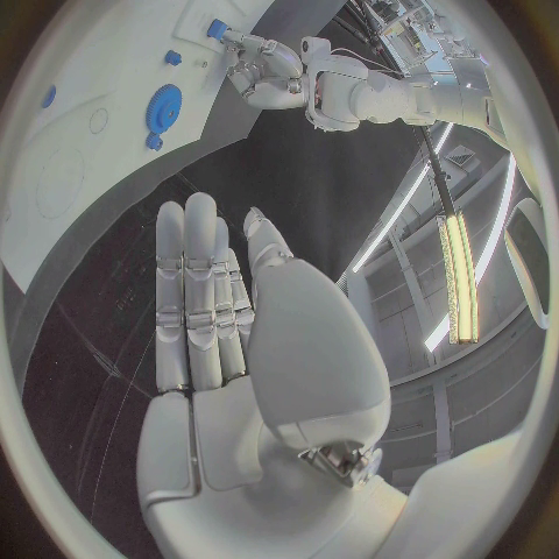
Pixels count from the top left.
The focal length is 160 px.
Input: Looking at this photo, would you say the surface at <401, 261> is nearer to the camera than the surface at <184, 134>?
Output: No
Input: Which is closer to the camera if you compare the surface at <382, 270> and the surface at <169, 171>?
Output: surface at <169, 171>
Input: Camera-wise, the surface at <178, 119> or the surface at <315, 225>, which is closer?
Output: surface at <178, 119>
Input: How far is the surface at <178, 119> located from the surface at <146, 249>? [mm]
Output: 604
